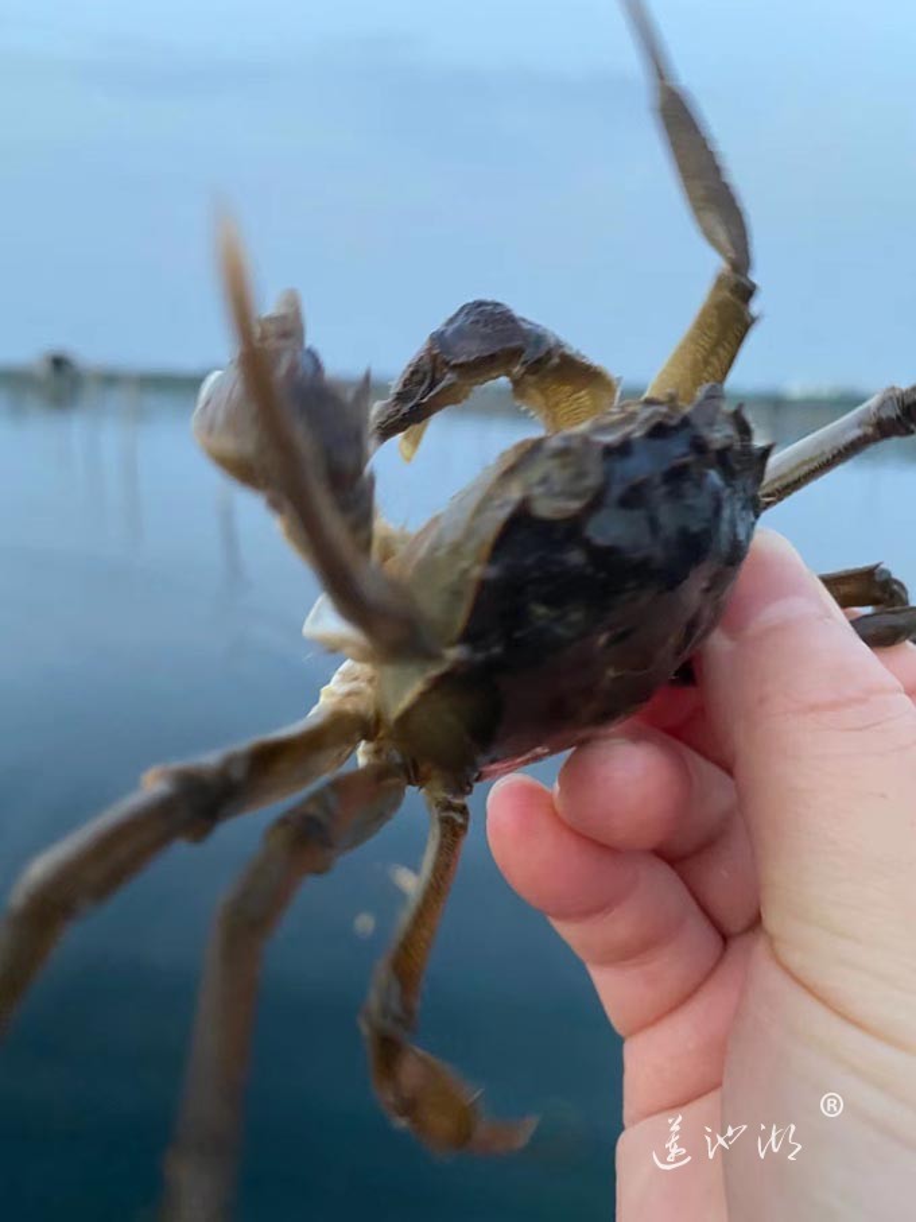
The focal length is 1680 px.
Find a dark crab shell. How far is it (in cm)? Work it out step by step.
Pixel: (574, 581)
Edge pixels: (407, 751), (741, 414)
Apparent size = √((741 - 407)² + (751 - 414)²) = 474 px
Real size ≈ 5.7 cm
Distance from the camera = focal length × real size / apparent size = 1680 × 5.7 / 474 = 20.2 cm
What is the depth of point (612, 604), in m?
0.200
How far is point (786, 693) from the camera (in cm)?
20.9
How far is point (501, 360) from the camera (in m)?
0.229
